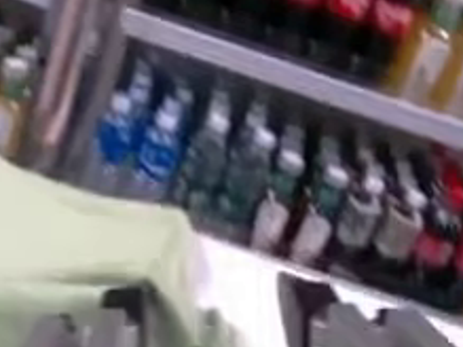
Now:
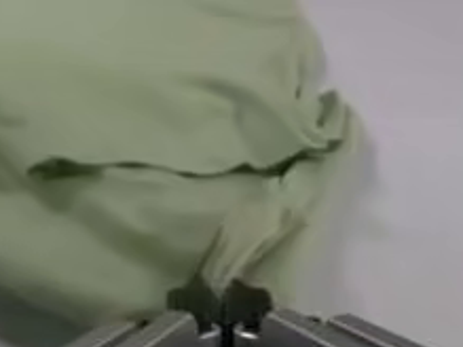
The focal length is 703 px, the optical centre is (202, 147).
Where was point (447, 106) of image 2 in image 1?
out of view
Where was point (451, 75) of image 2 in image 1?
out of view
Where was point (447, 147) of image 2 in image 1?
out of view
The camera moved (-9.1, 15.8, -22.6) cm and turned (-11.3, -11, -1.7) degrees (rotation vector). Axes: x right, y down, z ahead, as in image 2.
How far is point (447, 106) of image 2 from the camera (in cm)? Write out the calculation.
Same point in image 1: out of view, so can't triangulate
Depth: about 44.6 cm
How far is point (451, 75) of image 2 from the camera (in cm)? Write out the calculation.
Same point in image 1: out of view, so can't triangulate
Depth: about 48.1 cm
